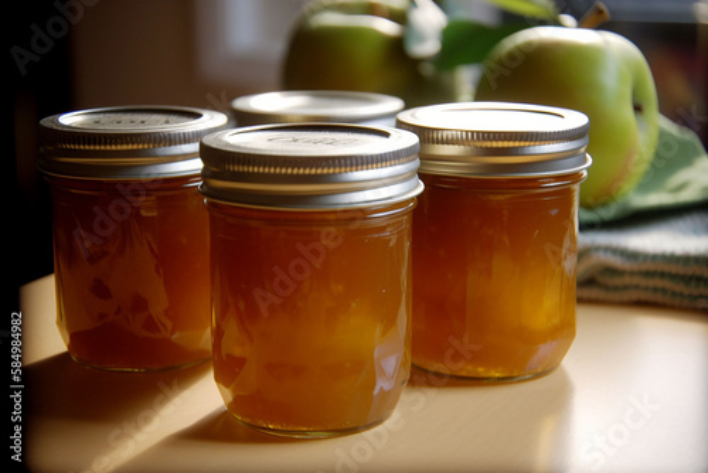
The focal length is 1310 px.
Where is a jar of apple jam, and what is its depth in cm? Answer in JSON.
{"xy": [312, 274], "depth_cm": 41.7}
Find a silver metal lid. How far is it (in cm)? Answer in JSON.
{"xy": [309, 166], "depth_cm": 41.1}
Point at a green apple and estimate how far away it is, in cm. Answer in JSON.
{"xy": [586, 91], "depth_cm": 57.6}
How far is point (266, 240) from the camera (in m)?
0.42
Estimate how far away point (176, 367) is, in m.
0.49
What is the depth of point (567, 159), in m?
0.47
